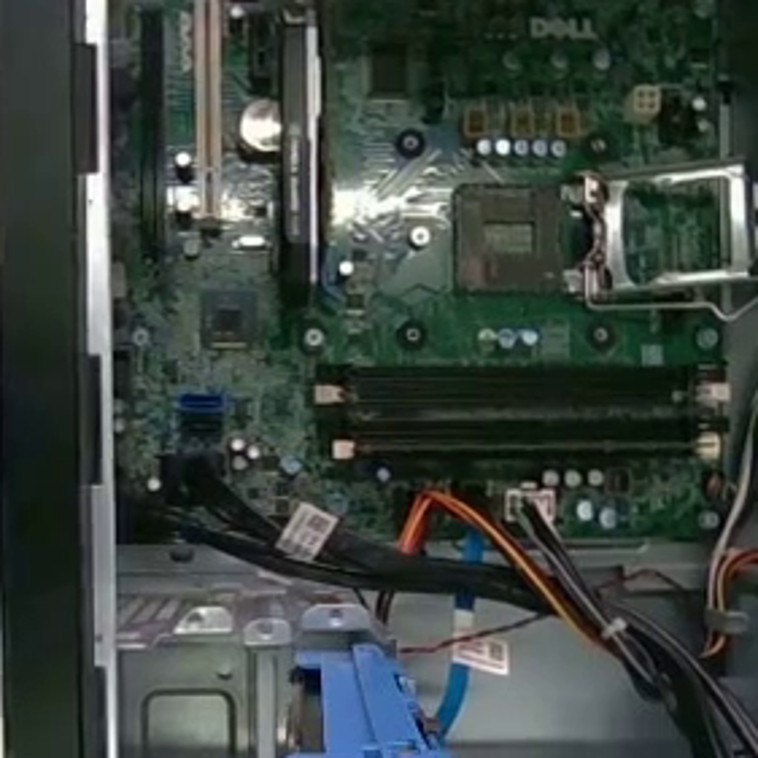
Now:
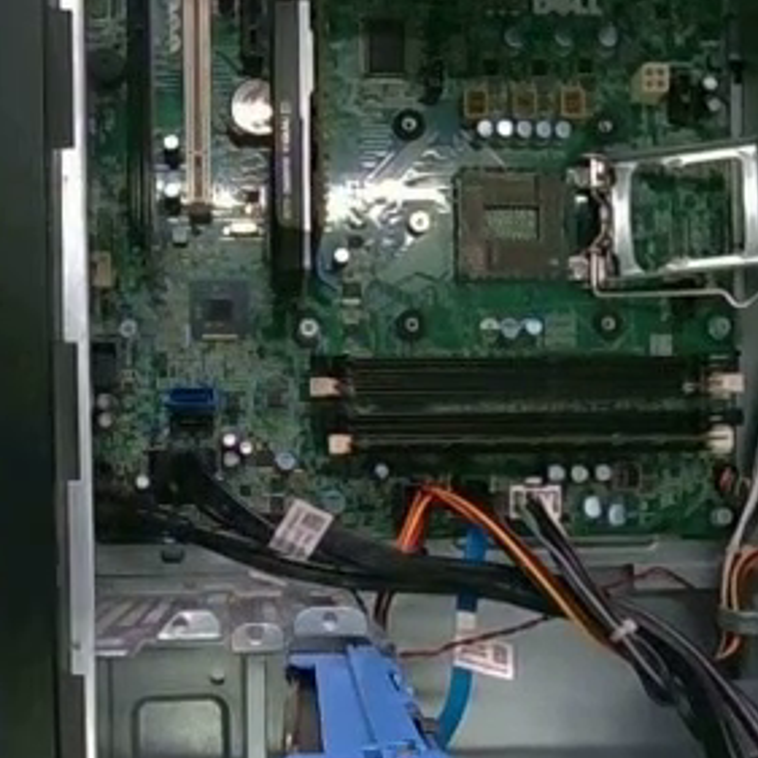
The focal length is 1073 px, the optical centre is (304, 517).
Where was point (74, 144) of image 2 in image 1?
[98, 167]
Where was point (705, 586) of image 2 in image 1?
[693, 587]
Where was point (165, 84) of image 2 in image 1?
[177, 103]
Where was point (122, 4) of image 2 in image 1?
[136, 25]
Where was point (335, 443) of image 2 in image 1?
[339, 448]
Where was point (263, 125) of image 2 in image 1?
[270, 142]
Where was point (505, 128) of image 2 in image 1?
[503, 146]
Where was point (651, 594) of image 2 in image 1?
[641, 595]
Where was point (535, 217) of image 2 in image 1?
[531, 231]
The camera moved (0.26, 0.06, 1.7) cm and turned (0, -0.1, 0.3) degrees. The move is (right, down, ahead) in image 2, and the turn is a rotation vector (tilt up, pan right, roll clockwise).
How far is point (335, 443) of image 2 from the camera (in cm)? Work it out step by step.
Same point in image 1: (339, 448)
Lens distortion: small
Without the rotation = (339, 448) rotated by (0, 0.1, -0.3) degrees = (341, 448)
Shift in x = 341 - 335 = 6 px, too small to triangulate
Depth by eye ≈ 38.6 cm
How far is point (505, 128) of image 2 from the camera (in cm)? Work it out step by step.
Same point in image 1: (503, 146)
Lens distortion: small
Without the rotation = (503, 146) rotated by (0, 0.1, -0.3) degrees = (503, 145)
Shift in y = 145 - 128 = 17 px
Pixels from centre = 145 - 517 = -372 px
Depth = (focal length * move down - pixels from centre * move ahead) / shift = (1073 * 0.06 - (-372) * 1.7) / 17 = (64.38 - (-632.4)) / 17 = 696.78 / 17 = 41.0 cm
